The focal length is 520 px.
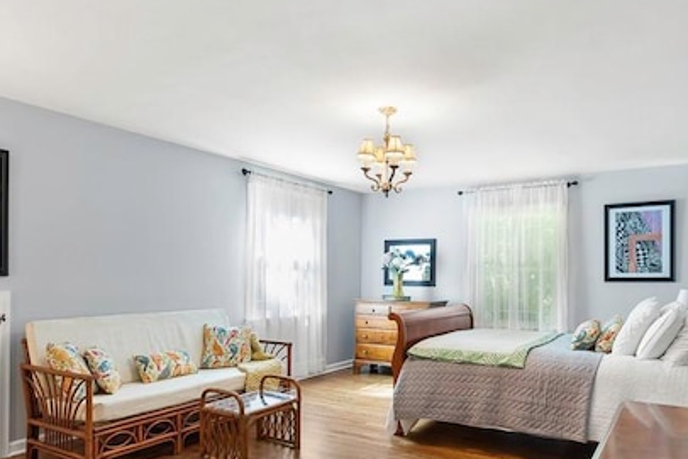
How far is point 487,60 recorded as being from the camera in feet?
9.29

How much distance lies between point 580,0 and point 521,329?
427 cm

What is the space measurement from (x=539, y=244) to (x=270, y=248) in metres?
3.01

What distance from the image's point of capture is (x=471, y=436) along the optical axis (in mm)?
3880

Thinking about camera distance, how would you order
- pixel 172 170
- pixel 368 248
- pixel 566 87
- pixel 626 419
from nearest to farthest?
pixel 626 419 < pixel 566 87 < pixel 172 170 < pixel 368 248

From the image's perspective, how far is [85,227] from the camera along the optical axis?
425 cm

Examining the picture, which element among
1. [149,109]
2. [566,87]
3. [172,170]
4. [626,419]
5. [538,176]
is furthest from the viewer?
[538,176]

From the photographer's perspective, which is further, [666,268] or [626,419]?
[666,268]

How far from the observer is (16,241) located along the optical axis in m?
3.88

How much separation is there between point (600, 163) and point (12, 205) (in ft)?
16.4

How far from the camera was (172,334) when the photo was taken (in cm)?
445

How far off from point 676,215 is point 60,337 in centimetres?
551

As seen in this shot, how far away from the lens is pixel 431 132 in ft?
14.0

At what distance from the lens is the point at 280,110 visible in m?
3.87

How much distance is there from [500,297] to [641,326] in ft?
8.64

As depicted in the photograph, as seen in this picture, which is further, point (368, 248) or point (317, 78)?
point (368, 248)

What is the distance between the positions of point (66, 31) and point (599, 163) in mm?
4521

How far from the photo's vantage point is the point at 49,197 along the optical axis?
4.07m

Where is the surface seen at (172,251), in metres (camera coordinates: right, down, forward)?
(-1.49, 0.21, 4.85)

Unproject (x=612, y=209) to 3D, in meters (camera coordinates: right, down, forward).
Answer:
(2.91, -0.22, 5.38)

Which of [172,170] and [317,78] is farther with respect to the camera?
[172,170]

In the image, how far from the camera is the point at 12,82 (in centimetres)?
358

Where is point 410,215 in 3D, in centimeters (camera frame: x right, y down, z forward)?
(91, -17, 689)
